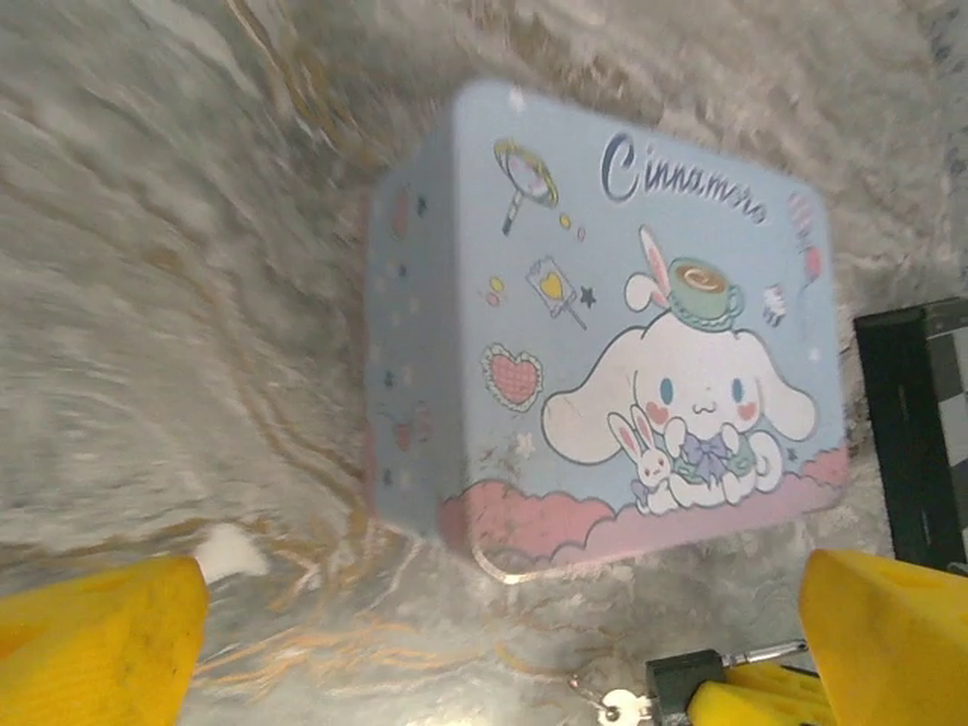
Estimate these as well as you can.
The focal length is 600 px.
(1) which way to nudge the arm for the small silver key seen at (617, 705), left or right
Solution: Right.
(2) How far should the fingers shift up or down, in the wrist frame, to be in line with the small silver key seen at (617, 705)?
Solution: 16.9 cm down.
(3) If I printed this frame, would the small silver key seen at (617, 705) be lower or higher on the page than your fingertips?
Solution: Lower.
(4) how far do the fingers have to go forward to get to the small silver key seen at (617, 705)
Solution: 9.6 cm.
